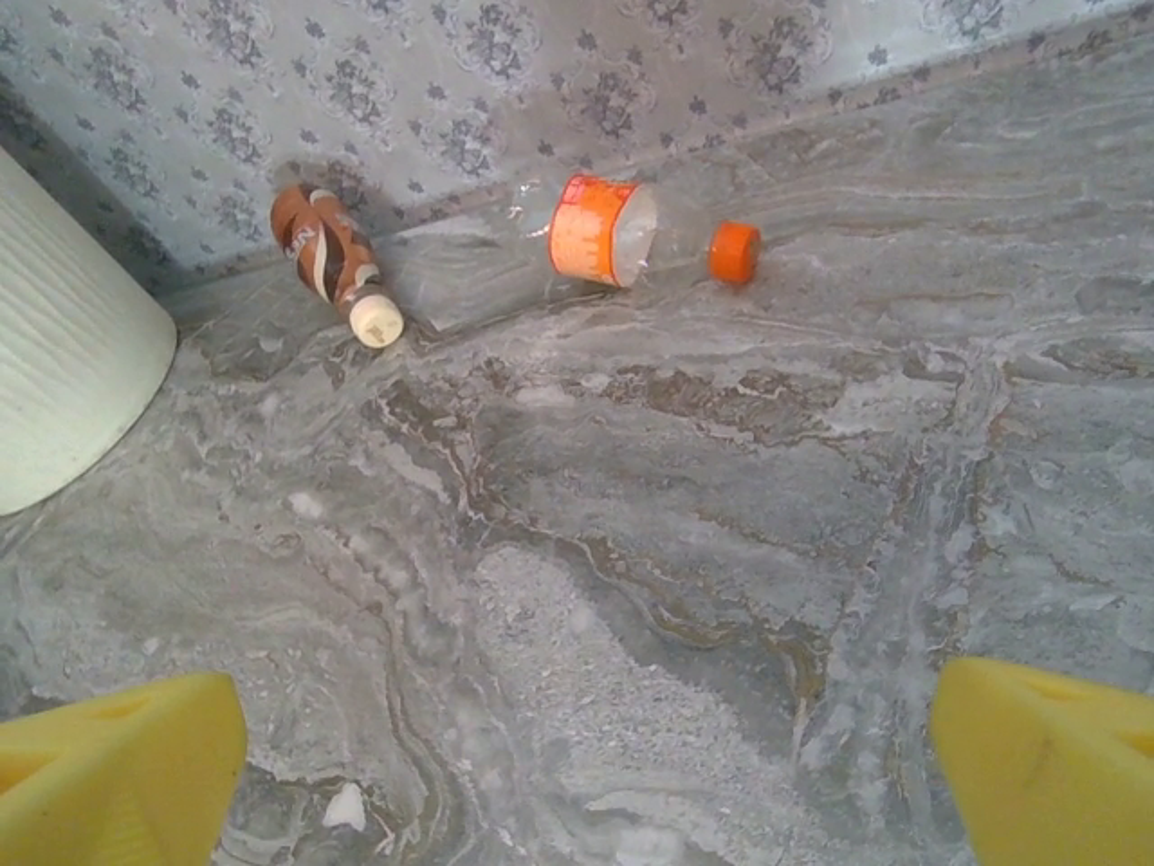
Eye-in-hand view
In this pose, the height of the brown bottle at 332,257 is 63 mm.
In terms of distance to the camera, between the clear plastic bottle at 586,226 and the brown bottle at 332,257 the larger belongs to the brown bottle.
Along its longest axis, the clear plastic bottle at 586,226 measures 151 mm.
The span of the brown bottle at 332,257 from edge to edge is 50 mm.
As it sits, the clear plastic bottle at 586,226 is 57 mm tall.
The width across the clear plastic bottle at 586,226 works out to 56 mm.
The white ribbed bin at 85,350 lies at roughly 505 mm from the camera.
